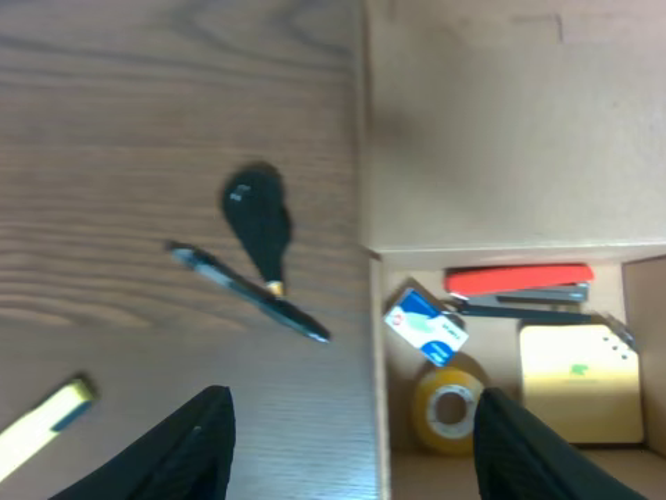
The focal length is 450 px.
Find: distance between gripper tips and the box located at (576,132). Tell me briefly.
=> roughly 214 millimetres
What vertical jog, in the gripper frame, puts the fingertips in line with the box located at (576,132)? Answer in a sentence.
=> In the gripper frame, the vertical correction needed to align with the box located at (576,132) is 23 millimetres up.
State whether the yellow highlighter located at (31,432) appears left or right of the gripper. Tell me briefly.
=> From what I can see, left.
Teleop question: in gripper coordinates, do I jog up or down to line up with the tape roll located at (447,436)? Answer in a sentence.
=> For pointing at the tape roll located at (447,436), the required vertical shift in the gripper frame is down.
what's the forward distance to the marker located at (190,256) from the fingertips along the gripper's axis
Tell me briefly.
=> 233 millimetres in the pointing direction.
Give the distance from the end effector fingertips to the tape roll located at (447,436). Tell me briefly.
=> 241 millimetres.
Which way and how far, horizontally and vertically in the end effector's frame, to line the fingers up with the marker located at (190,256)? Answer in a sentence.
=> To line the gripper up with the marker located at (190,256) in its own frame, it should move 120 millimetres to the left and 82 millimetres down.
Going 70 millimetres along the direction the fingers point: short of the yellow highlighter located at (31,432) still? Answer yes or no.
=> yes
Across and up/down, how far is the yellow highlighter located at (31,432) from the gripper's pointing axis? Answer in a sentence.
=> It's 229 millimetres to the left and 187 millimetres down in the gripper's frame.
